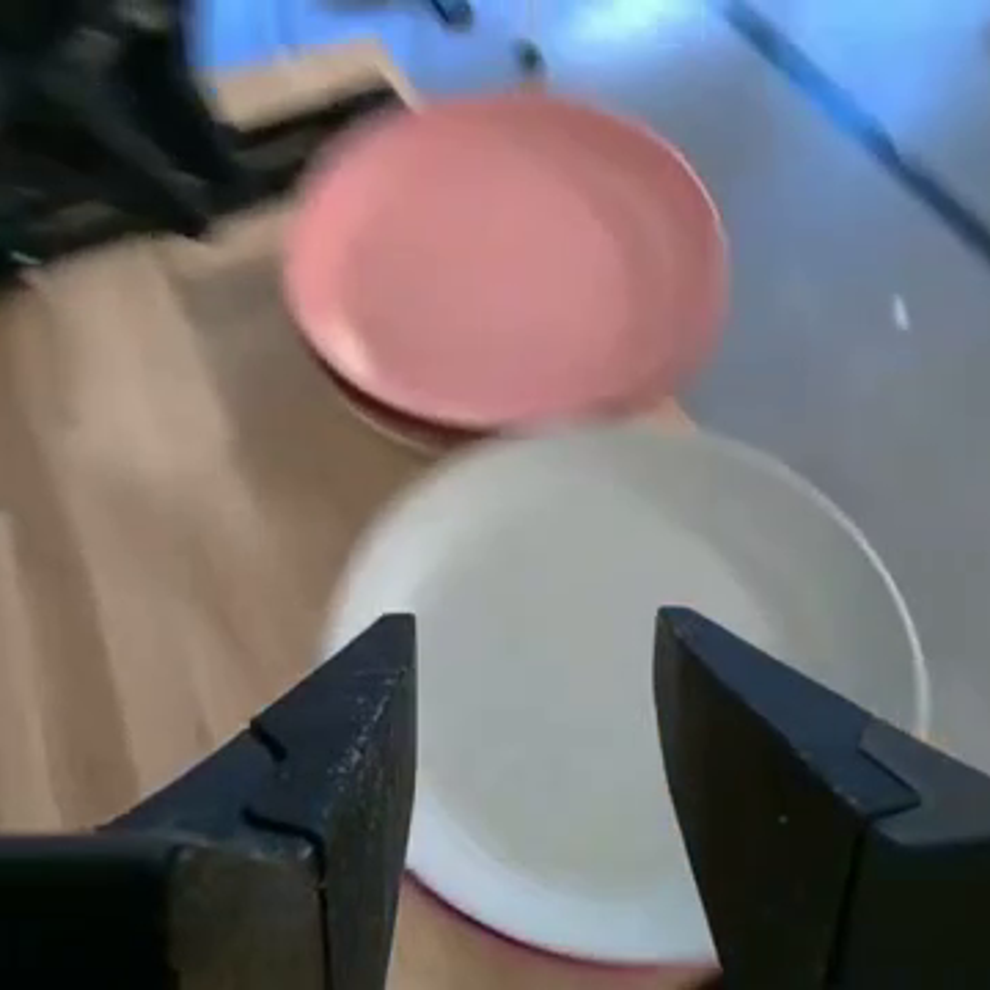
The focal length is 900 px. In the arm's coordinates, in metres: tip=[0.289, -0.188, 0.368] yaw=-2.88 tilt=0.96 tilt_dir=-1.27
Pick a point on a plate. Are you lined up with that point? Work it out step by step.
Plate: at (581, 526)
Going straight down, the gripper lands at: (523, 913)
Offset right in the image ~ 0.029 m
Offset up in the image ~ 0.146 m
Image right, in the arm's axes = (cos(yaw), sin(yaw)) = (cos(-2.88), sin(-2.88)) = (-0.966, -0.259)
Image up, in the arm's axes = (-sin(yaw), cos(yaw)) = (0.259, -0.966)
Move = offset right * image right + offset up * image up = 0.029 * (-0.966, -0.259) + 0.146 * (0.259, -0.966) = (0.010, -0.149) m
Goal = tip + move = (0.289, -0.188) + (0.010, -0.149) = (0.299, -0.337) m
Length of the move = sqrt(0.010**2 + (-0.149)**2) = 0.149 m
Lined up (within 0.02 m)? 0.149 >= 0.02, so no
